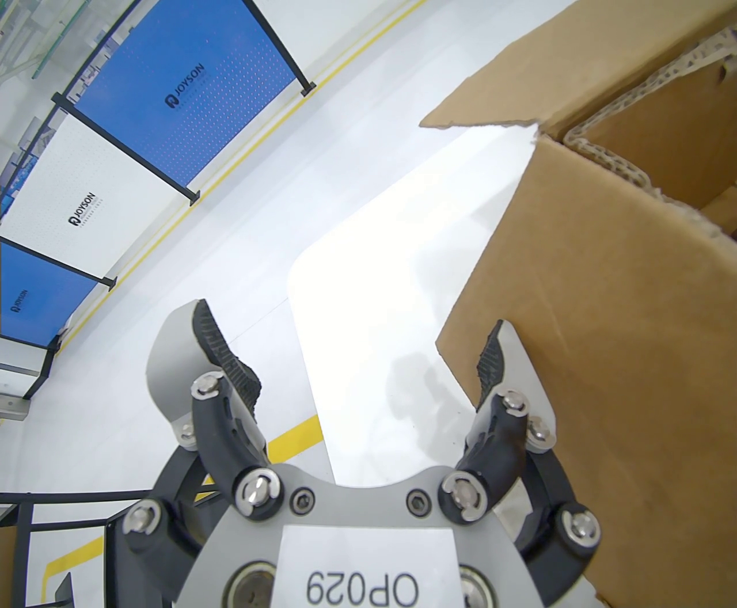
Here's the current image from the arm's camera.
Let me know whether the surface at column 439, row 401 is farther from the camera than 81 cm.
nope
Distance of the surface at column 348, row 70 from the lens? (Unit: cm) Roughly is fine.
about 198 cm
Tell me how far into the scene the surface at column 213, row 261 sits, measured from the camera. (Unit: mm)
about 1941 mm
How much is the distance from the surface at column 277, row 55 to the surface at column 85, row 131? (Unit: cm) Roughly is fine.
about 158 cm
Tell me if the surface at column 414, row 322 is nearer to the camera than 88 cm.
yep
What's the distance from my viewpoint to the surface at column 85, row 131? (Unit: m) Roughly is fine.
about 1.92 m
